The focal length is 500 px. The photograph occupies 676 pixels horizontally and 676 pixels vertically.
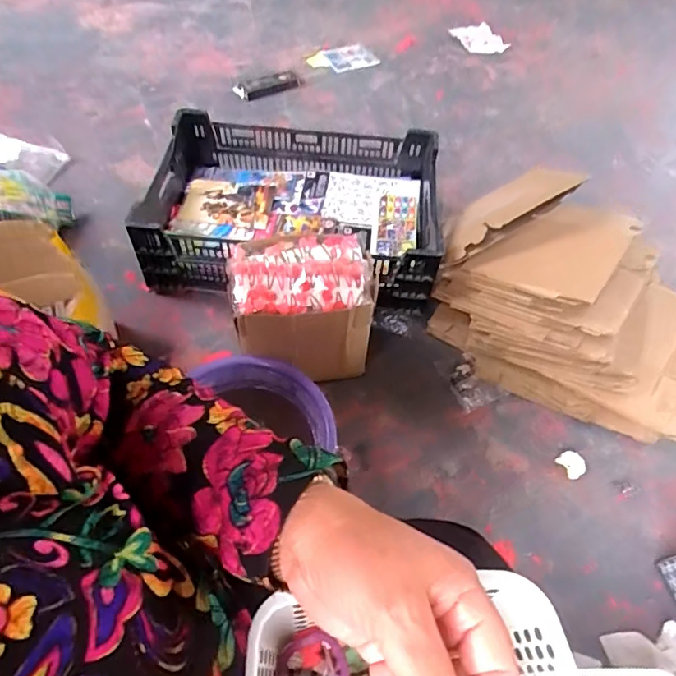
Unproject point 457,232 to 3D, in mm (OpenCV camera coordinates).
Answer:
(238, -211, 1017)

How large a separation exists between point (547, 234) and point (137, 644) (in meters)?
0.939

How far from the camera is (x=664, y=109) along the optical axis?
1.615 m

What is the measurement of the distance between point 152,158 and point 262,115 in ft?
1.211

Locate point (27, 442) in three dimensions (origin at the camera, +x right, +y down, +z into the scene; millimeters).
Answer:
(-120, 40, 188)

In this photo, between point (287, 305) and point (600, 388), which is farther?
point (600, 388)

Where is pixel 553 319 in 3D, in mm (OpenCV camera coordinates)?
(376, -33, 894)

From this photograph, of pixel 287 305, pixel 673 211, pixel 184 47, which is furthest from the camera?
pixel 184 47

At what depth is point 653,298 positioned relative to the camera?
103.3cm

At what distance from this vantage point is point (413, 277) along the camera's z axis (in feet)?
3.247

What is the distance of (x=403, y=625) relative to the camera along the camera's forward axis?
197mm

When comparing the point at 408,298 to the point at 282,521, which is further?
the point at 408,298

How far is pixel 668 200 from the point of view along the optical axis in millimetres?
1352

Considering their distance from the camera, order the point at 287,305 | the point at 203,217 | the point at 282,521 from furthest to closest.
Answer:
the point at 203,217, the point at 287,305, the point at 282,521

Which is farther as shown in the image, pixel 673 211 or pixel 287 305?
pixel 673 211

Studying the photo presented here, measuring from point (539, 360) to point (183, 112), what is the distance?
926mm

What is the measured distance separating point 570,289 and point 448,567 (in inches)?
33.88

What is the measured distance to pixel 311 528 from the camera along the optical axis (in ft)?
0.753

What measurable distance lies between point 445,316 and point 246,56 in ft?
4.457

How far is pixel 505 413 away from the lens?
0.949 m

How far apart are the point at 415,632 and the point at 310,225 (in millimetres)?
1019

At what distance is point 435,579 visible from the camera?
8.60 inches

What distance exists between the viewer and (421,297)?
1.044 m
